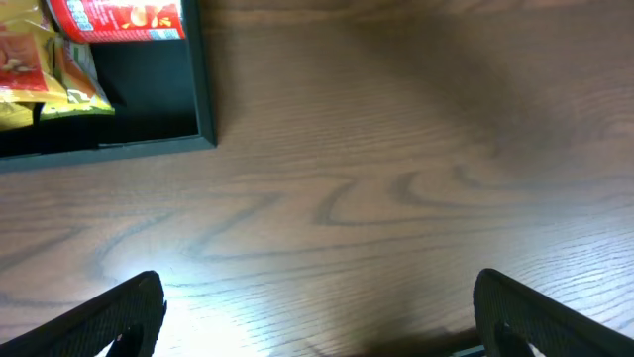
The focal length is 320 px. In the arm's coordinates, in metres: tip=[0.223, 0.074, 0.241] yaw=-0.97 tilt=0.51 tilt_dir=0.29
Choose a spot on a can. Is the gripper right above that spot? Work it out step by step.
Can: at (93, 20)
Spot straight below the gripper: (275, 221)
Error right in the image: about -0.155 m
Error up in the image: about 0.172 m
Image right, in the arm's axes = (cos(yaw), sin(yaw)) = (cos(-0.97), sin(-0.97)) = (0.565, -0.825)
Image up, in the arm's axes = (-sin(yaw), cos(yaw)) = (0.825, 0.565)
Move = error right * image right + error up * image up = -0.155 * (0.565, -0.825) + 0.172 * (0.825, 0.565) = (0.054, 0.225) m
Goal = tip + move = (0.223, 0.074) + (0.054, 0.225) = (0.277, 0.299) m
Distance to move = sqrt(0.054^2 + 0.225^2) = 0.231 m
Lined up (within 0.02 m)? 0.231 >= 0.02, so no
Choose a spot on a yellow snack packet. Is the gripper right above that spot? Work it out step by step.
Yellow snack packet: at (30, 84)
Spot straight below the gripper: (275, 221)
Error right in the image: about -0.202 m
Error up in the image: about 0.115 m
Image right, in the arm's axes = (cos(yaw), sin(yaw)) = (cos(-0.97), sin(-0.97)) = (0.565, -0.825)
Image up, in the arm's axes = (-sin(yaw), cos(yaw)) = (0.825, 0.565)
Move = error right * image right + error up * image up = -0.202 * (0.565, -0.825) + 0.115 * (0.825, 0.565) = (-0.019, 0.232) m
Goal = tip + move = (0.223, 0.074) + (-0.019, 0.232) = (0.204, 0.306) m
Distance to move = sqrt((-0.019)^2 + 0.232^2) = 0.233 m
Lined up (within 0.02 m)? 0.233 >= 0.02, so no
